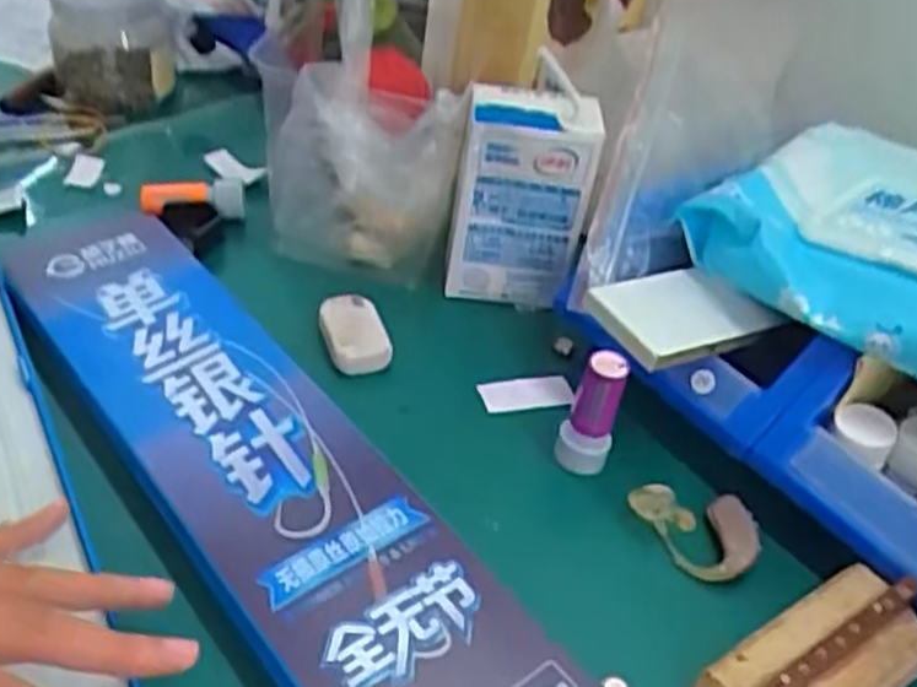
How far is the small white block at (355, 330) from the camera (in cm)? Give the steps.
Opposite edges: (340, 294), (369, 374)
Actual size ≈ 4.3 cm
Apparent size = √((369 − 340)² + (374 − 294)²) = 85 px
Focal length ≈ 930 px
Distance = focal length × actual size ÷ apparent size = 930 × 4.3 ÷ 85 = 47.0 cm
